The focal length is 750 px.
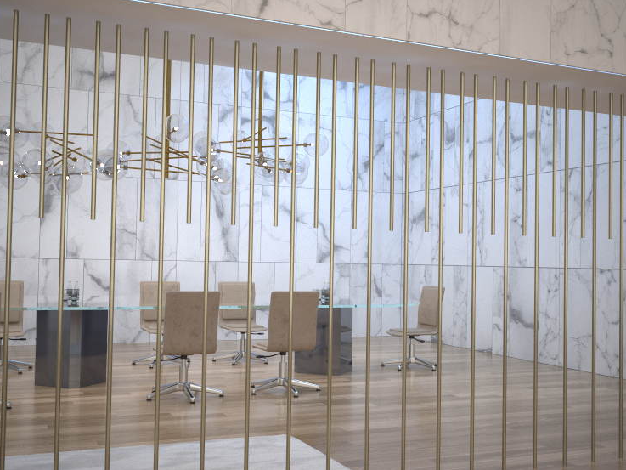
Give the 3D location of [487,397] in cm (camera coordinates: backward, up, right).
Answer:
(-725, -156, 168)

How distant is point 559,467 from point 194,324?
3.40 m

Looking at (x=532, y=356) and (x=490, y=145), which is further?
(x=490, y=145)

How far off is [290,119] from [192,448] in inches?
323

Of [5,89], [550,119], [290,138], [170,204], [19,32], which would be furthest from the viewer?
[290,138]

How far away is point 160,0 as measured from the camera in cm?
360

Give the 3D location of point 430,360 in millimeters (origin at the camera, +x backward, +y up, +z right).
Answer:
(-9361, -1563, 1458)

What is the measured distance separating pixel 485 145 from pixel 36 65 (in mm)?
6660

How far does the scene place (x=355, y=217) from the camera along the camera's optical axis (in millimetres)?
4281

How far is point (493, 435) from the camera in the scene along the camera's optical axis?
5.64 m

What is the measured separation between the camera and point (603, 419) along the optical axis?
630 cm

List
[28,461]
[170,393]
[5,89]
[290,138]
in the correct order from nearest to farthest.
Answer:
[28,461]
[170,393]
[5,89]
[290,138]

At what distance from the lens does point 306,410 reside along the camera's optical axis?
6.44m

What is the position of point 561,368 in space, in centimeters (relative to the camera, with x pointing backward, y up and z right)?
(-938, -166, 309)

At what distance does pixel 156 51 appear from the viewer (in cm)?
445

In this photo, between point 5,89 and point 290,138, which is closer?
point 5,89

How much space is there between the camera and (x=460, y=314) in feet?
37.9

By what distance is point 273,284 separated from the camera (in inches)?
484

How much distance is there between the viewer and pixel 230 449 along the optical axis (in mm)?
5011

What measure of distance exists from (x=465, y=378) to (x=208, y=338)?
10.3ft

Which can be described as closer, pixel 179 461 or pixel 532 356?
pixel 179 461

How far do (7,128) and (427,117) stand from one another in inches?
175

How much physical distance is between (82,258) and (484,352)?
6.05 meters
